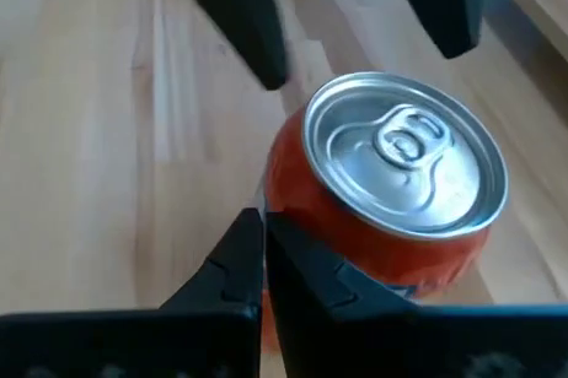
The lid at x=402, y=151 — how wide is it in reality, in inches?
2.1 in.
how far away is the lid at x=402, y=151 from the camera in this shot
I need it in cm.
10.5 cm.
